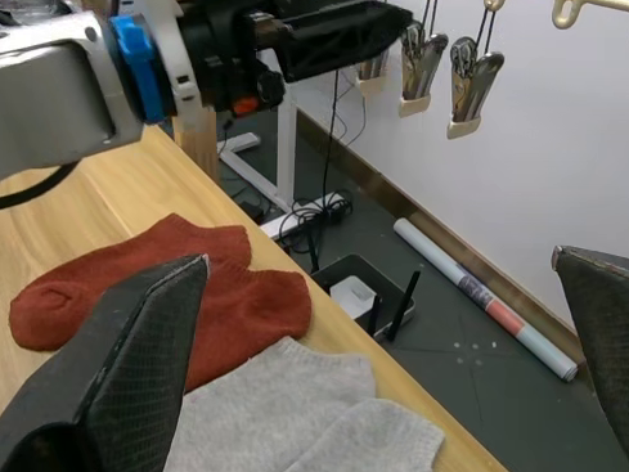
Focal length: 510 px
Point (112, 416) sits 67 millimeters from the camera.
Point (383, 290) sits 1203 millimeters from the camera.
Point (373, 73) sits 272 millimeters from the camera.
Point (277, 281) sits 399 millimeters from the camera.
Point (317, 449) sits 303 millimeters from the camera.
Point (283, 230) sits 1367 millimeters from the camera.
